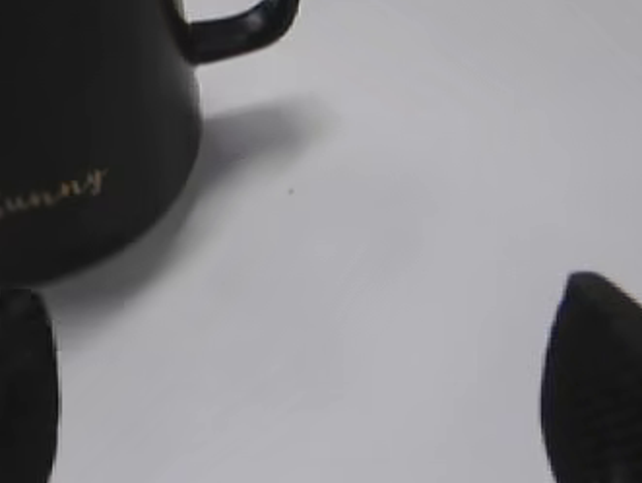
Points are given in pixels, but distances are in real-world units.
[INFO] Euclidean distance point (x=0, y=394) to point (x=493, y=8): 0.23 meters
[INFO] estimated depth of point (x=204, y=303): 0.22 meters
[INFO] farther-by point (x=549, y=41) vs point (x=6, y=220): 0.07 meters
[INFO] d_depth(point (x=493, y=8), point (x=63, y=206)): 0.08 meters
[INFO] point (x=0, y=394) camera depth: 0.10 meters
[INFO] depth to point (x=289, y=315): 0.22 meters
